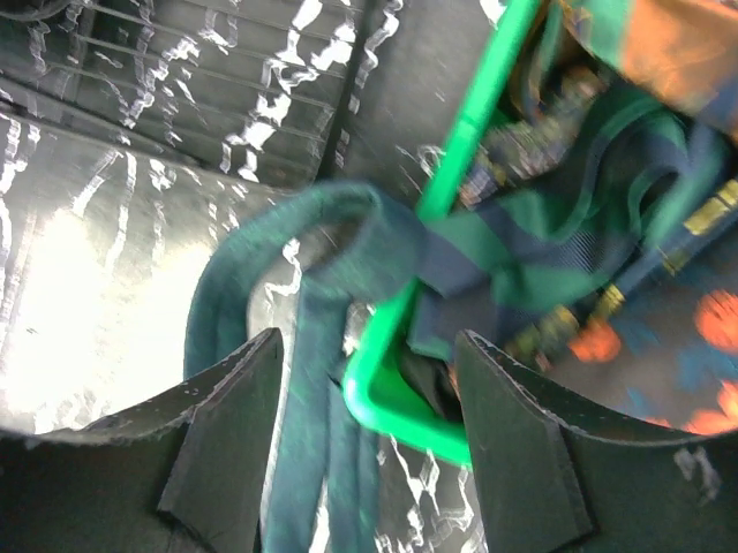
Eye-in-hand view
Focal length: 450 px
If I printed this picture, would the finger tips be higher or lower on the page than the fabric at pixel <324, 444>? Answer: In the picture, the finger tips appear higher than the fabric at pixel <324, 444>.
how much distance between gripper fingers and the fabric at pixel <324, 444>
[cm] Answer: The distance from the fingertips to the fabric at pixel <324, 444> is 15.3 centimeters.
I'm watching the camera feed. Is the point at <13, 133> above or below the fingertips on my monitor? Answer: The point at <13, 133> appears above the fingertips in the photo.
